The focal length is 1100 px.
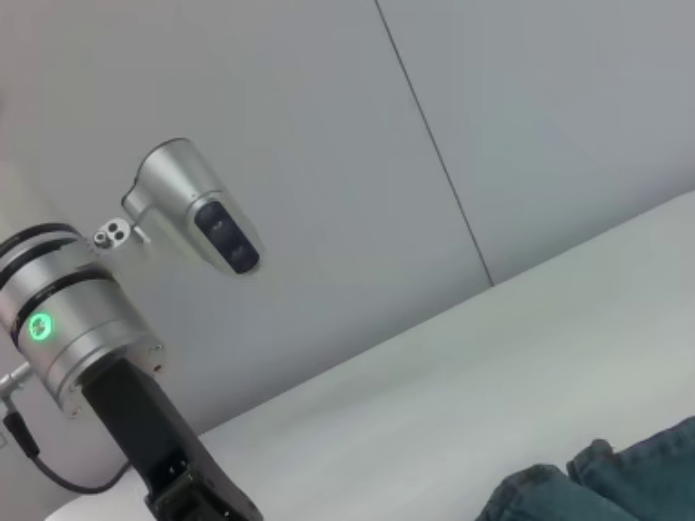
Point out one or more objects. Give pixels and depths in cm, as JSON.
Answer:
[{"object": "pale wall", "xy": [534, 55], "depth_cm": 87.1}]

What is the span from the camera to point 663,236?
0.824 metres

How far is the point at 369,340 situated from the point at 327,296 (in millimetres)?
51

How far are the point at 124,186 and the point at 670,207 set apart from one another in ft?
1.418

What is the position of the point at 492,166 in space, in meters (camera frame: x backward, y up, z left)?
(-0.884, 0.076, -0.117)

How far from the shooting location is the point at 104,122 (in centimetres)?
80.8

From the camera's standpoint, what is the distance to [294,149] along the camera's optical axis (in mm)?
845

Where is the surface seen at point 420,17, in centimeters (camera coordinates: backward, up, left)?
(-84.4, 18.7, -5.6)

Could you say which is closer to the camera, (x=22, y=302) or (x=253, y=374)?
(x=22, y=302)

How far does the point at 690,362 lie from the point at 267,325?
365 mm

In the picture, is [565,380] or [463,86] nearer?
[565,380]

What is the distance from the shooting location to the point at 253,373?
87.3 cm

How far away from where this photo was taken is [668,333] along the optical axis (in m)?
0.658

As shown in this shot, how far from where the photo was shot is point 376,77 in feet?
2.778

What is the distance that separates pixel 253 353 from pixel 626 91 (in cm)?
37.1

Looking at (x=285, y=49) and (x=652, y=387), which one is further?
(x=285, y=49)

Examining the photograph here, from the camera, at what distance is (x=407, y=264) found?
2.903ft

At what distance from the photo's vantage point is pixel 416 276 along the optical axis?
2.916 ft
